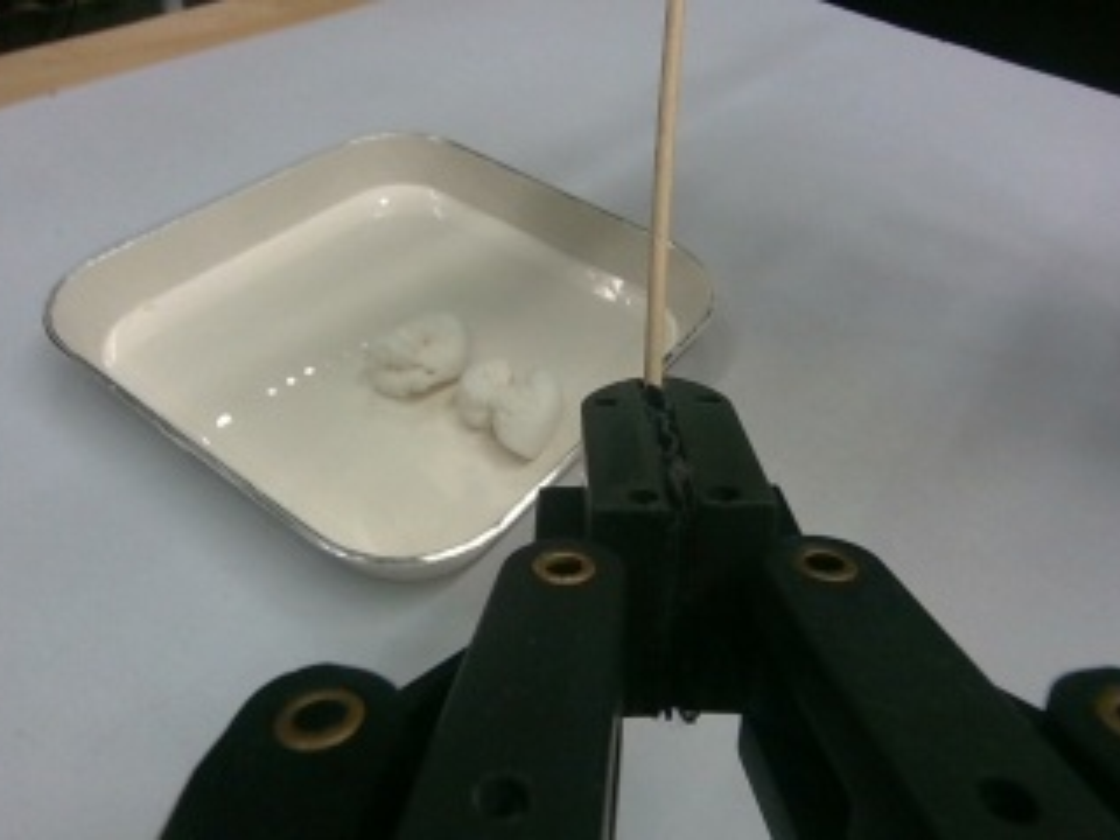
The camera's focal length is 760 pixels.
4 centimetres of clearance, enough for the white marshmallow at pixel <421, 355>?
yes
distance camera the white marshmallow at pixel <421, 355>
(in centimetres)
21.0 centimetres
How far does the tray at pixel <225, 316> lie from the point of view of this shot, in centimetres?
23.2 centimetres
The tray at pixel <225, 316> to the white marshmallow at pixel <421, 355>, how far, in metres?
0.070 metres
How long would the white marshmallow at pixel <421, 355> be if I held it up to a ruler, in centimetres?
2.9 centimetres
